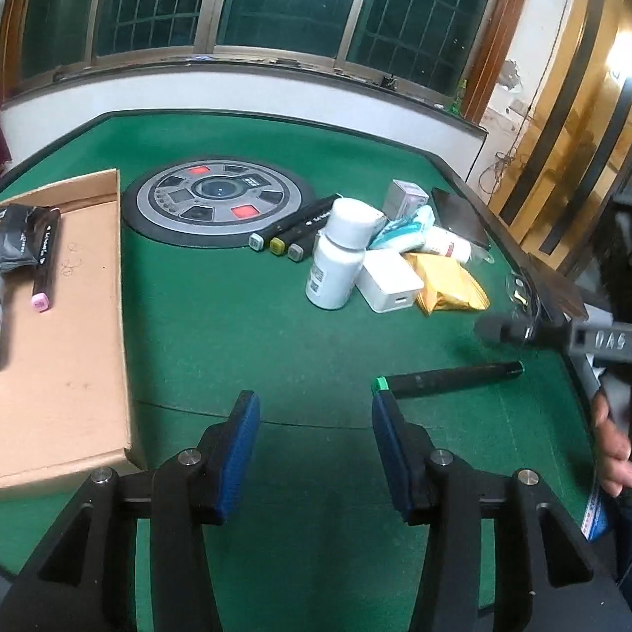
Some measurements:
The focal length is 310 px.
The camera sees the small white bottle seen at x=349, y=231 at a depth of 17.8 cm.
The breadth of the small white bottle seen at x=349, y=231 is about 3.2 cm.
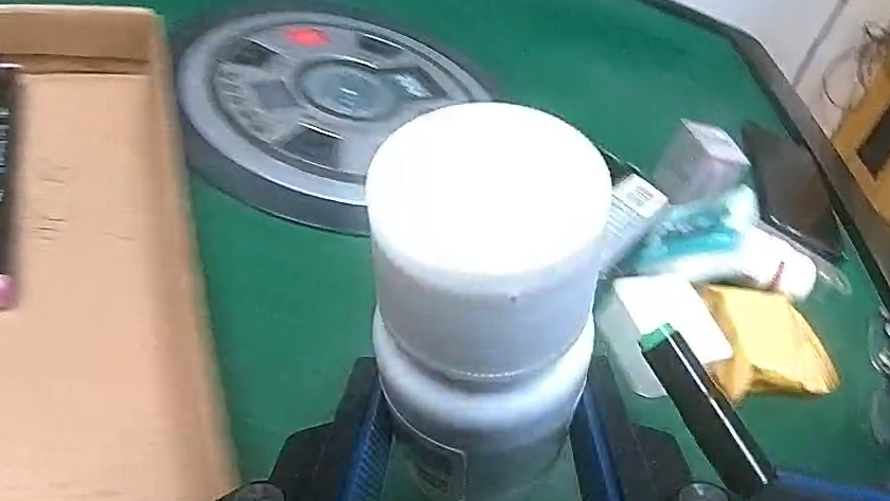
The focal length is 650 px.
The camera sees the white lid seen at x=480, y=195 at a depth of 7.9 cm.
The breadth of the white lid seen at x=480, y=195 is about 3.1 cm.
